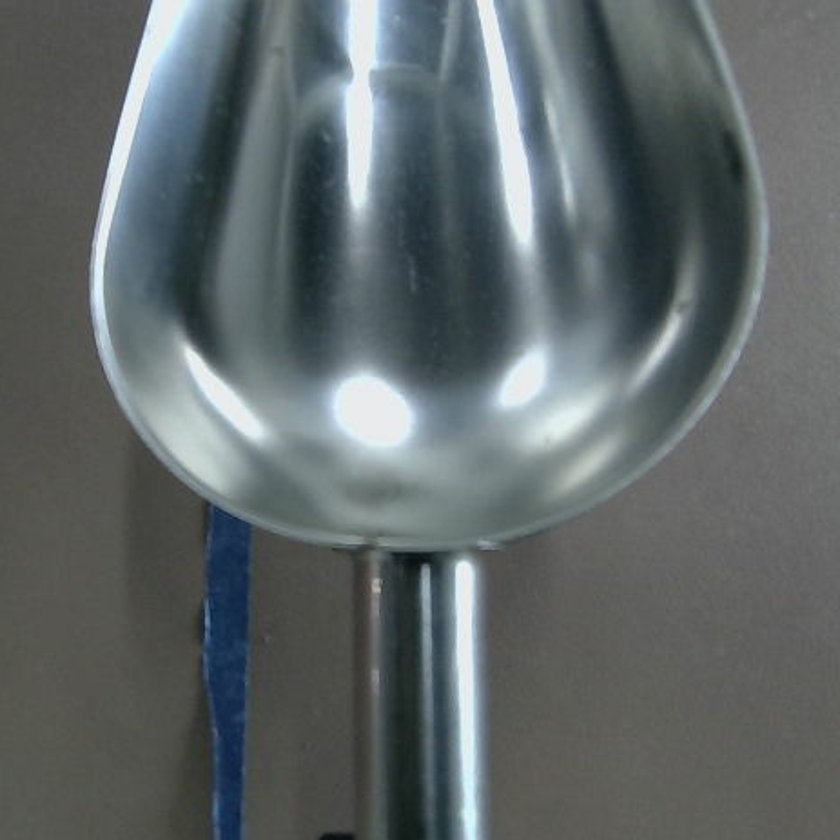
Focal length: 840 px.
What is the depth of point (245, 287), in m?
0.137
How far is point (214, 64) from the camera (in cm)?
14.6
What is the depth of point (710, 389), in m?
0.138
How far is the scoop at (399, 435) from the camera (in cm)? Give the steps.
Physical size ~ 8.7 cm
Edges: (140, 435), (683, 435)
Size in the image = 683 - 140 = 543 px
Depth = focal length * physical size / size in the image = 840 * 8.7 / 543 = 13.5 cm
